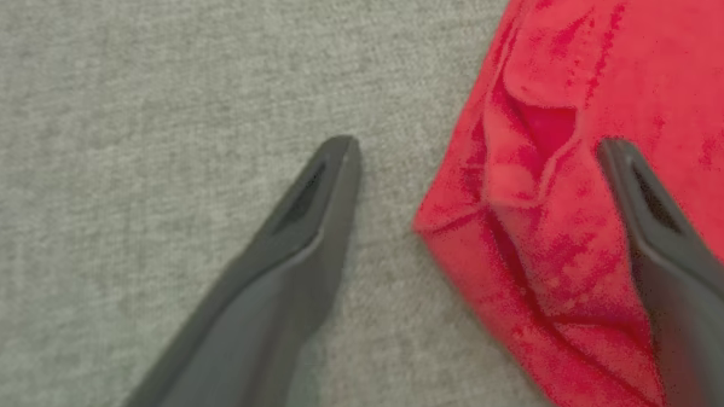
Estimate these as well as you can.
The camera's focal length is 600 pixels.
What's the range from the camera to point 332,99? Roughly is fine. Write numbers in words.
Four inches
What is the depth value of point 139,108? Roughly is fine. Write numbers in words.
Four inches
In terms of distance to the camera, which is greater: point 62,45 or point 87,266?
Point 62,45
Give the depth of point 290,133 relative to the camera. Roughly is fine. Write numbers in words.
Four inches
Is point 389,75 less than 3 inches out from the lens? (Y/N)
N
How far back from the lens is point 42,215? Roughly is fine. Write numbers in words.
Four inches
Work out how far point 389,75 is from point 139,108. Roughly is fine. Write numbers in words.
Two inches
